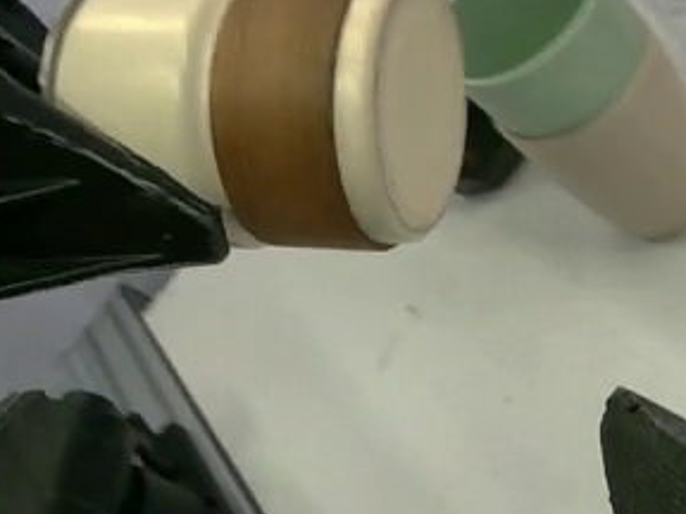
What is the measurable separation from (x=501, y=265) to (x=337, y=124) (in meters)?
0.36

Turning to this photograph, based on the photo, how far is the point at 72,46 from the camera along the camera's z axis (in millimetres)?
205

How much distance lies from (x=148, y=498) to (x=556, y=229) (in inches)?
10.66

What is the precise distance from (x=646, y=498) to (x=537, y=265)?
1.296 ft

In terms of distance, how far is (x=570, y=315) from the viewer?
48.3 centimetres

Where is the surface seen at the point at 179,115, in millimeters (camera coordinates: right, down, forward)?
(-34, -29, 195)

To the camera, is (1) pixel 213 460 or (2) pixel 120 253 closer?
(2) pixel 120 253

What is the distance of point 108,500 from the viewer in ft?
1.62

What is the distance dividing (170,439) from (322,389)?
125 millimetres

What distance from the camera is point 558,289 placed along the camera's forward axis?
496 millimetres

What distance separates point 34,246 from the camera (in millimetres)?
210

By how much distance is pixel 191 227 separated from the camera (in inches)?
7.87

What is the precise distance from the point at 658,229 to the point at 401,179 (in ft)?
0.98

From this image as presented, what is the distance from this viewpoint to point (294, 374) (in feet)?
1.99

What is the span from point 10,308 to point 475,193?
414mm

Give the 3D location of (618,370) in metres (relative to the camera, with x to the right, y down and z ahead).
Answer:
(0.131, 0.054, 0.447)

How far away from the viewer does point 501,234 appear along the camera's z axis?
0.54 metres

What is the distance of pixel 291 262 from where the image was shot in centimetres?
66.9

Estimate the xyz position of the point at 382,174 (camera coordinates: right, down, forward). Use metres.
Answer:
(0.008, -0.016, 0.188)

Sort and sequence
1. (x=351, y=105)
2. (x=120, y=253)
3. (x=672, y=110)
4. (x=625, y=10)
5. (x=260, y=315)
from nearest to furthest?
1. (x=351, y=105)
2. (x=120, y=253)
3. (x=625, y=10)
4. (x=672, y=110)
5. (x=260, y=315)

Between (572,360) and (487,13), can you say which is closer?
(487,13)

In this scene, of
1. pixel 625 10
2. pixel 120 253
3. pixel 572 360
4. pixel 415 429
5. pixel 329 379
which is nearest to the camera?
pixel 120 253

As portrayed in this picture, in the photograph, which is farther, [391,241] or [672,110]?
[672,110]
